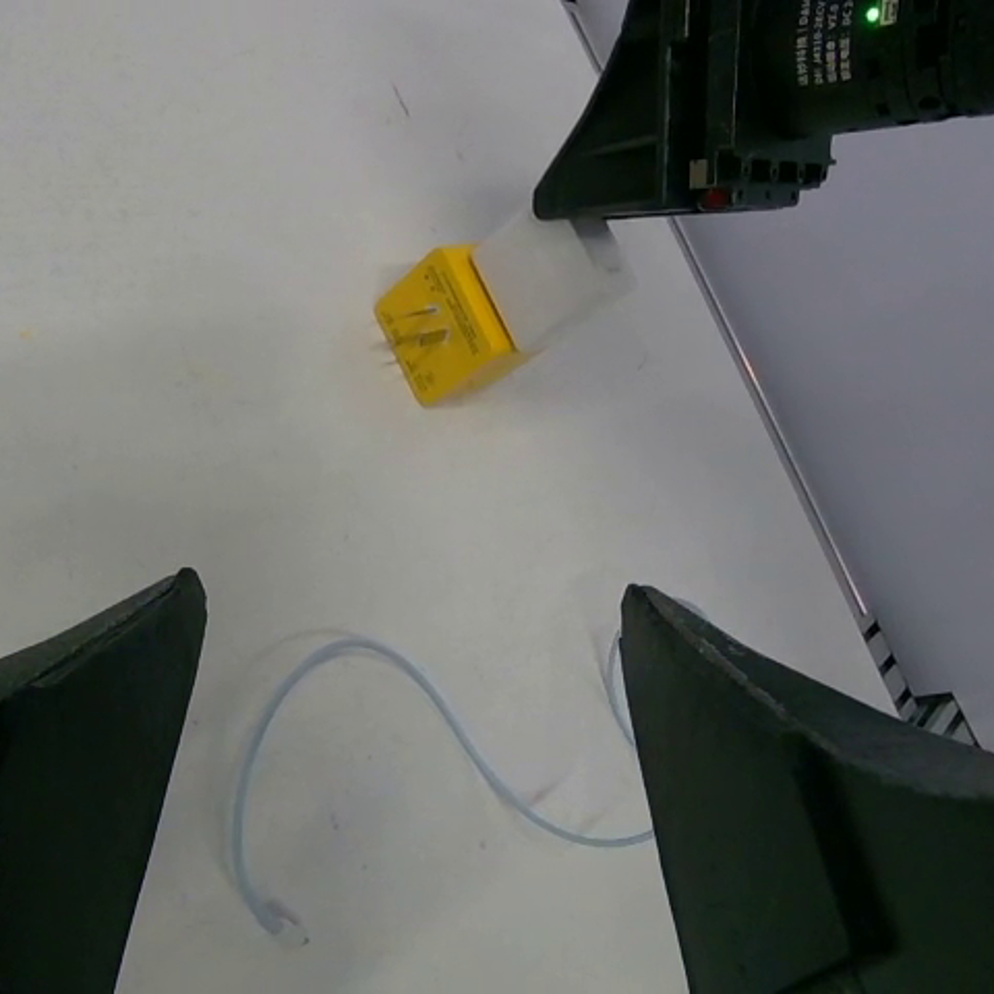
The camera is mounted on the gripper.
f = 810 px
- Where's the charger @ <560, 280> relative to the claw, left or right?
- Right.
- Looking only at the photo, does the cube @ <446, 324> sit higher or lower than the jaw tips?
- Higher.
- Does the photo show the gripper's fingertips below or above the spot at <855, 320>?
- Below.
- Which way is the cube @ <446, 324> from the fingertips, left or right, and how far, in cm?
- Right by 0.5 cm.
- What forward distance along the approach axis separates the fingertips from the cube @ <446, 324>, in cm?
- 23.3 cm.
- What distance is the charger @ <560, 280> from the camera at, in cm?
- 35.6 cm.
